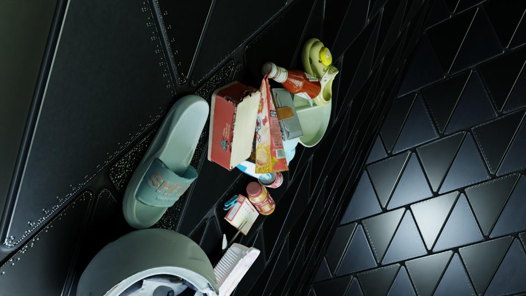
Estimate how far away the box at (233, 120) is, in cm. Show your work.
Edge pixels: (239, 82), (225, 168)
Real span across the view ≈ 17.9 cm
Span in the image = √((239 − 225)² + (168 − 82)²) = 87 px
Focal length ≈ 380 px
Distance from the camera = focal length × real span / span in the image = 380 × 17.9 / 87 = 78.2 cm
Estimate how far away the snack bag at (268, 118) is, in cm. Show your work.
Edge pixels: (264, 76), (283, 171)
Real span across the view ≈ 20.8 cm
Span in the image = √((283 − 264)² + (171 − 76)²) = 97 px
Distance from the camera = focal length × real span / span in the image = 380 × 20.8 / 97 = 81.5 cm
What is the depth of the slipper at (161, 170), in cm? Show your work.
Edge pixels: (206, 101), (134, 228)
Real span across the view ≈ 24.8 cm
Span in the image = √((206 − 134)² + (228 − 101)²) = 146 px
Distance from the camera = focal length × real span / span in the image = 380 × 24.8 / 146 = 64.5 cm
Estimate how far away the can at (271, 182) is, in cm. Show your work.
Edge pixels: (258, 181), (283, 176)
Real span across the view ≈ 7.1 cm
Span in the image = √((283 − 258)² + (181 − 176)²) = 25 px
Distance from the camera = focal length × real span / span in the image = 380 × 7.1 / 25 = 107.9 cm
